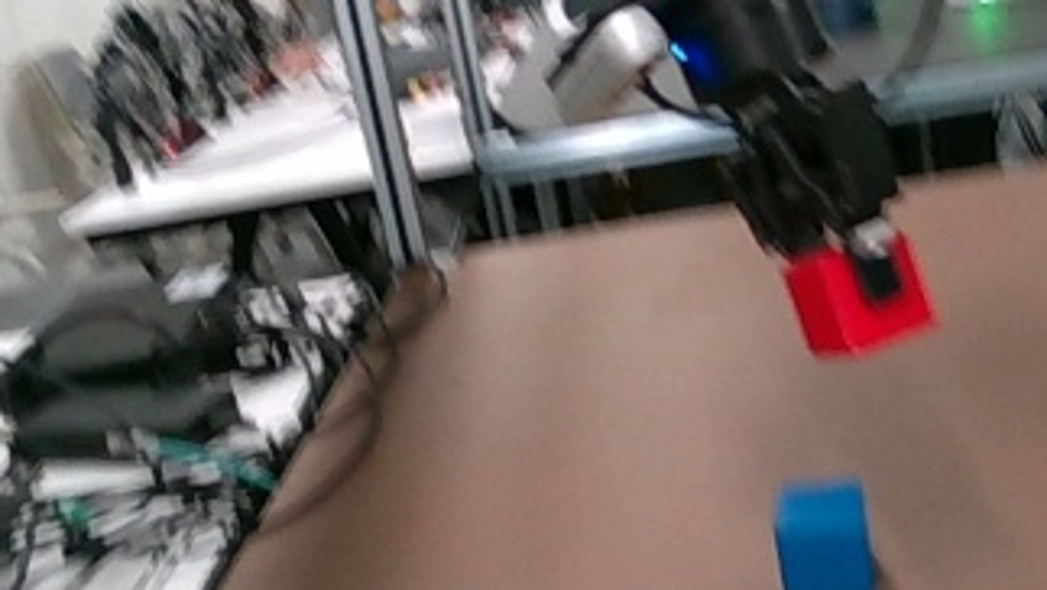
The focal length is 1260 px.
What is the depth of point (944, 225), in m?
1.262
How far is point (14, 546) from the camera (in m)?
0.921
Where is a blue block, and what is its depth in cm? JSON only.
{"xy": [821, 523], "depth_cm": 66.9}
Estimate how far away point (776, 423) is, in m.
0.903
